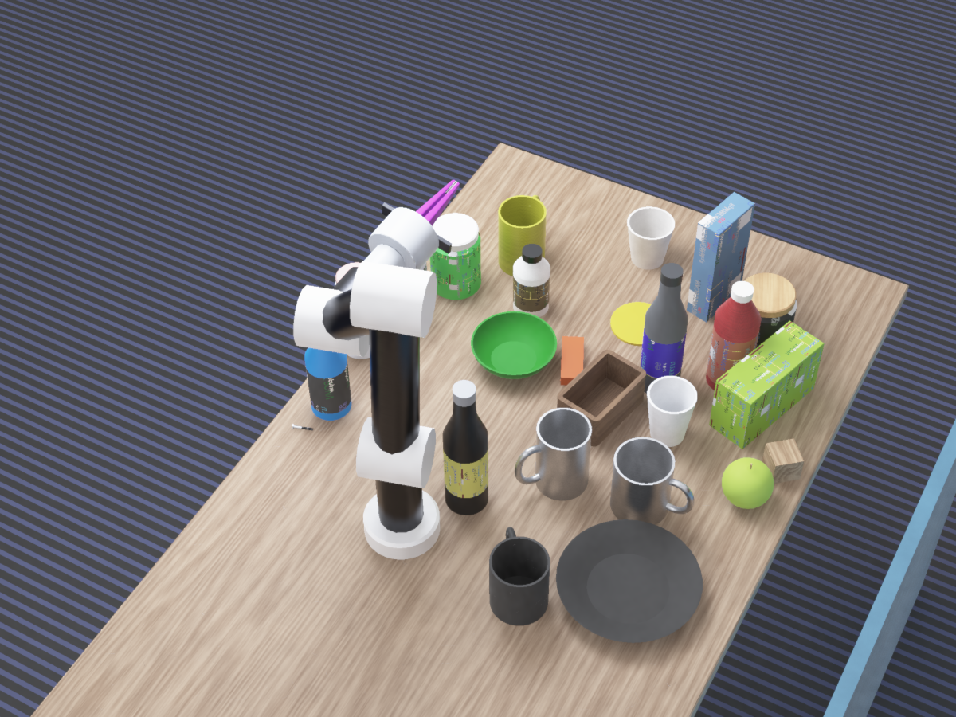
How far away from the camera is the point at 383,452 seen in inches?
76.67

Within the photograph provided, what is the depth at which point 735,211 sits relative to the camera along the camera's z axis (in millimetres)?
2254

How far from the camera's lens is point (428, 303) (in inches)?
71.34

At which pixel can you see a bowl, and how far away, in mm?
[514,344], 2330 mm

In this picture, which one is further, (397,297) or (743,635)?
(743,635)

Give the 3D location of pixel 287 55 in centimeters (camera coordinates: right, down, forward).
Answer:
(-48.8, -77.9, 399.4)

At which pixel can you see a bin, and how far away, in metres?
(605,393), 2.266 metres

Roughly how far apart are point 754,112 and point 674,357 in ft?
5.83

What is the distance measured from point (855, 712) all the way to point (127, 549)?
1.46 metres

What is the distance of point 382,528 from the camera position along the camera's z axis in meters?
2.07

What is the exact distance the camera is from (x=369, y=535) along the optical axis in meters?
2.07

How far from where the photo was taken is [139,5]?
4.14 m

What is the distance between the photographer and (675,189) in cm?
364.1

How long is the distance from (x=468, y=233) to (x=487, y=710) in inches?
29.06

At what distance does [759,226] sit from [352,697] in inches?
76.40

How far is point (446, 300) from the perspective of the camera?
2.40m

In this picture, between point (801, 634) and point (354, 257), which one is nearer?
point (801, 634)

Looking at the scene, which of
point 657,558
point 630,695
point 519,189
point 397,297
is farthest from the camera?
point 519,189

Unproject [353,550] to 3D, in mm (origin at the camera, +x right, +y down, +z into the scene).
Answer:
(-168, 259, 2089)
